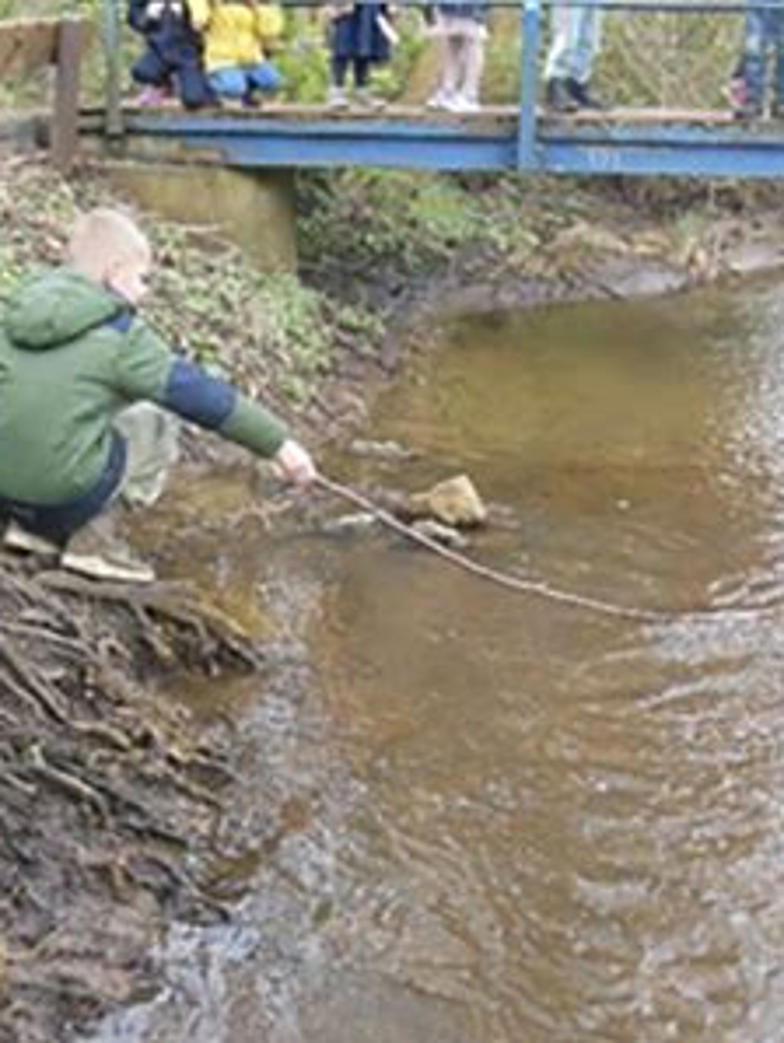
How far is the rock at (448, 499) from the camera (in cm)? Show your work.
Edges: (406, 504), (487, 504)
True size ≈ 34.3 cm
Apparent size = 487 − 406 = 81 px
Focal length ≈ 1720 px
Distance from the camera = focal length × true size / apparent size = 1720 × 34.3 / 81 = 728.3 cm
